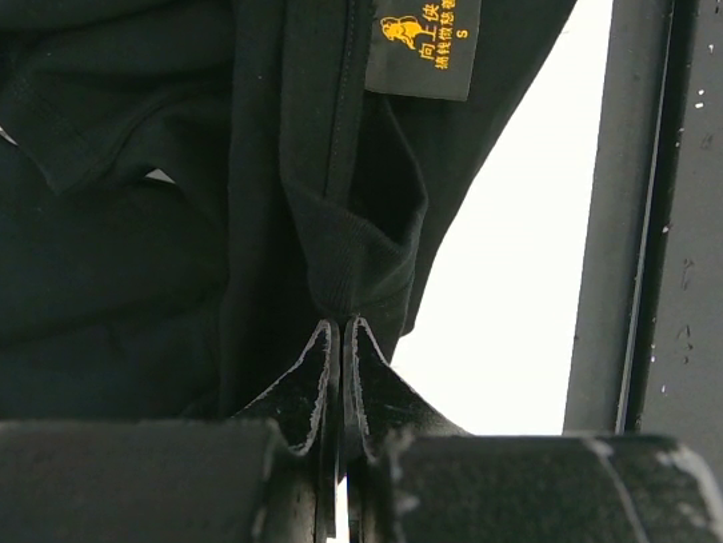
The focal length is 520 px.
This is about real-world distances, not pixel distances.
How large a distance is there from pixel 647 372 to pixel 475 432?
86 millimetres

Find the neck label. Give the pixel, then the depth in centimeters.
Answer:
(423, 31), 19.3 centimeters

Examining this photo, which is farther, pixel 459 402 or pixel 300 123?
pixel 459 402

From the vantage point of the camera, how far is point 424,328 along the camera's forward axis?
25.2 centimetres

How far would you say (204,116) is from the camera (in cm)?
21.3

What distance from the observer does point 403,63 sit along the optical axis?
194 millimetres

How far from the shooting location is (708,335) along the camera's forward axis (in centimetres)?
24.6

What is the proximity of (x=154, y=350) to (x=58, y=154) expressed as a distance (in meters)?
0.093

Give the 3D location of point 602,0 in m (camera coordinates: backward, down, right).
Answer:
(-0.237, -0.124, 0.110)

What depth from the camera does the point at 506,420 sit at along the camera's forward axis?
0.255 metres

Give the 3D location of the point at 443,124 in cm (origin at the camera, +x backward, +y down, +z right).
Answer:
(-21.4, -6.0, 3.4)

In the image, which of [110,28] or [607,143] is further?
[607,143]

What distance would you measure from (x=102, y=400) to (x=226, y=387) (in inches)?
2.26

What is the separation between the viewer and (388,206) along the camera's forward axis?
0.190m

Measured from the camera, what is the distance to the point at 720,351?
0.246 m

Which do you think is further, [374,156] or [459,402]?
[459,402]

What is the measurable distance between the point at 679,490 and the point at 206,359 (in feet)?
0.717

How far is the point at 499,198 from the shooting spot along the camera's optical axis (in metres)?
0.246
